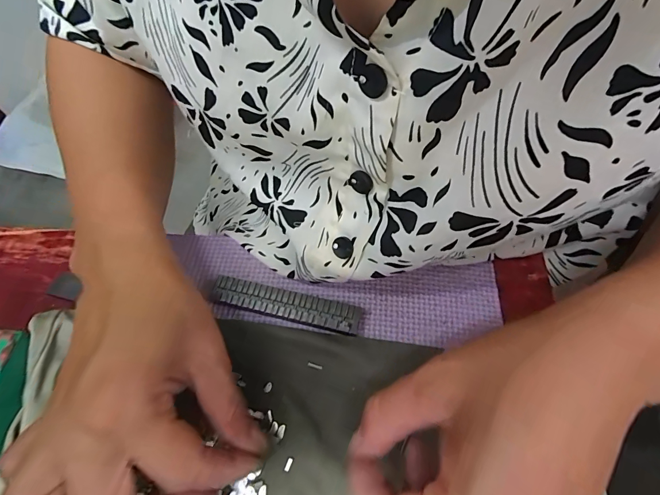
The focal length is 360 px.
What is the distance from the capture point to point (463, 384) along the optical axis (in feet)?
0.43

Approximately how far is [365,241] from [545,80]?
4.01 inches

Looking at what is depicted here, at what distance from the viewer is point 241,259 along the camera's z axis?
0.844 feet

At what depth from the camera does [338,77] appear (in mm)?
144

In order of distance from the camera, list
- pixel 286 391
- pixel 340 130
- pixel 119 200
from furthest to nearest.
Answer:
pixel 286 391 → pixel 119 200 → pixel 340 130

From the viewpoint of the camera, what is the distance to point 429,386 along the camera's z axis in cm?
13.9

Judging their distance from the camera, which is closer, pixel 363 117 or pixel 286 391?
pixel 363 117

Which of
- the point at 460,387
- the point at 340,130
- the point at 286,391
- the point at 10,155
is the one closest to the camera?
the point at 460,387

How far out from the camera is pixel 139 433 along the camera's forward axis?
134 mm

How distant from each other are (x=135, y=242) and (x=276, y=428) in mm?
127

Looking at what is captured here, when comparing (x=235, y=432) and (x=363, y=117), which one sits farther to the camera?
(x=235, y=432)

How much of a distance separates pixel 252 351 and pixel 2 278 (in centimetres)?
20.1

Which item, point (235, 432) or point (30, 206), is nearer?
point (235, 432)

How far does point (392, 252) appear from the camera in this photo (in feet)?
0.58

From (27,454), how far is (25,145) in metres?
1.55

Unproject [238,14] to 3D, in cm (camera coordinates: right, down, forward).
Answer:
(-3.8, -9.6, 14.6)

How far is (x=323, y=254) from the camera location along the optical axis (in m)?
0.20

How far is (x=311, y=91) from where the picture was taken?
15.4 centimetres

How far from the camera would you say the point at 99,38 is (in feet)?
0.73

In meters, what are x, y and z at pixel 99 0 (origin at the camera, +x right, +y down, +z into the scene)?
(-0.136, -0.145, 0.210)

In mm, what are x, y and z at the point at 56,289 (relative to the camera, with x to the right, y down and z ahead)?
(-185, 28, 241)

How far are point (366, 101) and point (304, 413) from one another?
6.62 inches

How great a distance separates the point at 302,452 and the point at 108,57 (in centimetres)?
28.2
